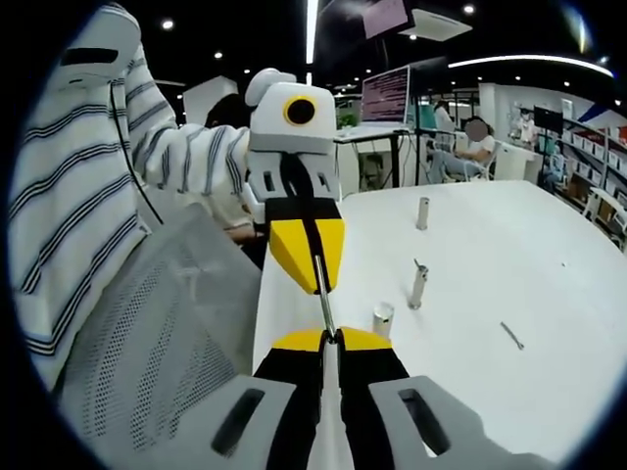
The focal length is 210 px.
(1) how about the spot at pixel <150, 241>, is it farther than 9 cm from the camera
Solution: yes
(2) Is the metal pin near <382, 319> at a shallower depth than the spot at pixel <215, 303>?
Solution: yes
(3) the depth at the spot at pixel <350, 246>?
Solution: Roughly 37.1 cm from the viewpoint.
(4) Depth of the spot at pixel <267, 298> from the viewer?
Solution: It's 28.4 cm away.
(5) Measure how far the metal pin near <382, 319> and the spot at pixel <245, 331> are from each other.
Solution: 19.2 cm or so.
